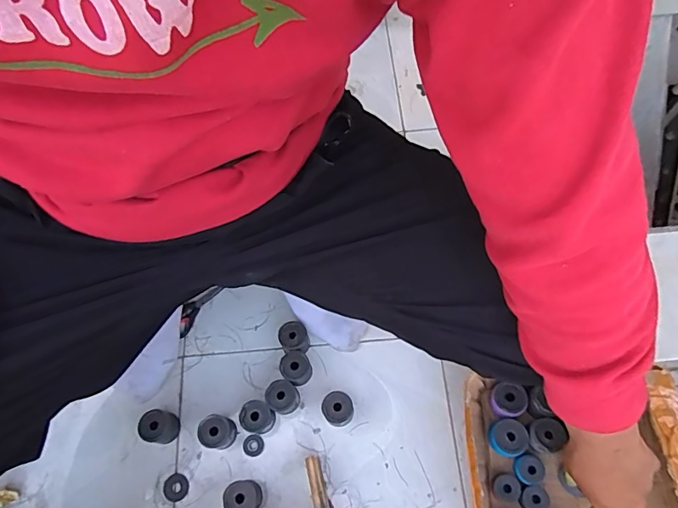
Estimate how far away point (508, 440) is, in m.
0.627
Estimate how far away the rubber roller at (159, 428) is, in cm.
67.7
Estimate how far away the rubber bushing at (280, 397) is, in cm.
69.4
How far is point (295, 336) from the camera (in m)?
0.707
